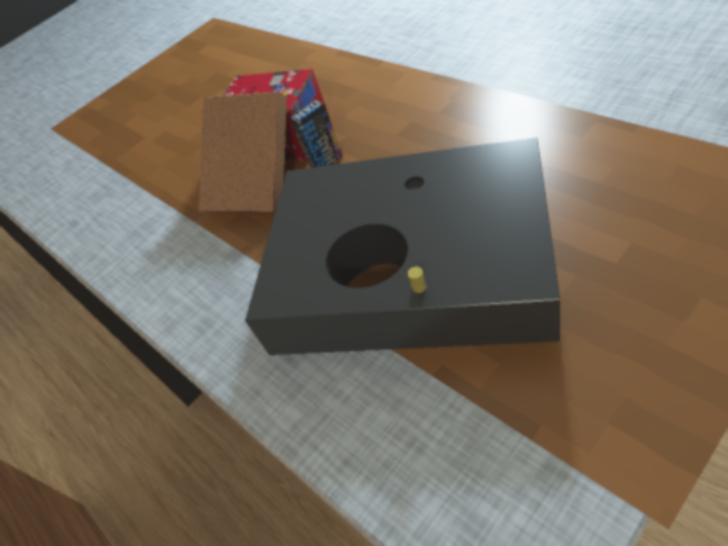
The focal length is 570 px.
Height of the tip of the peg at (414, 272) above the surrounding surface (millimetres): 13
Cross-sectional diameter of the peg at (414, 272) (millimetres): 8
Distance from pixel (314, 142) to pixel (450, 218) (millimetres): 151
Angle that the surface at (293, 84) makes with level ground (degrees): 1
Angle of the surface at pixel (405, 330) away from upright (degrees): 0
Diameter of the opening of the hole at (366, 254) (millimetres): 50
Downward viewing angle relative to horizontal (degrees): 47
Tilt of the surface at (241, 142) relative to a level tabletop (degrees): 39
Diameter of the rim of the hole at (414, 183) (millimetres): 13
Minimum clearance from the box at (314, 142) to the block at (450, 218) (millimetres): 37
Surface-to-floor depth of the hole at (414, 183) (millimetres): 4
